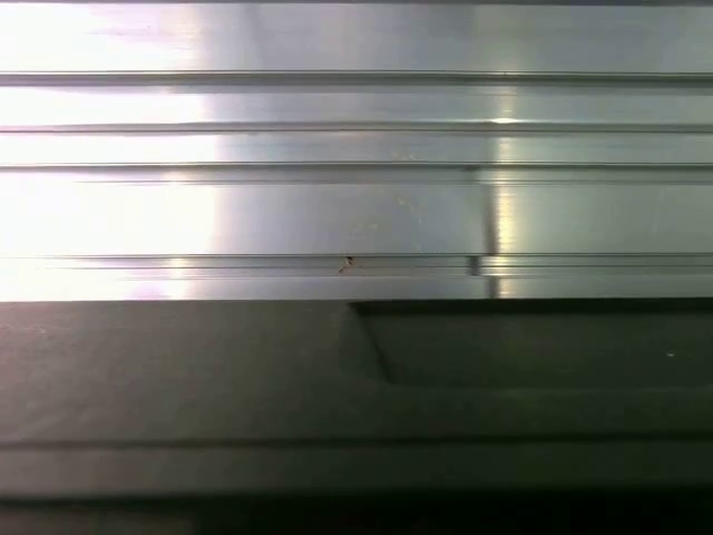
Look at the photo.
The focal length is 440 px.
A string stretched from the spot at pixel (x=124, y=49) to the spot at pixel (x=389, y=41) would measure 11.5 centimeters.
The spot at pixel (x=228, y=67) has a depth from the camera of 19.0 centimeters.
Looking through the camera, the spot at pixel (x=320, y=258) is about 20.7 centimeters away.
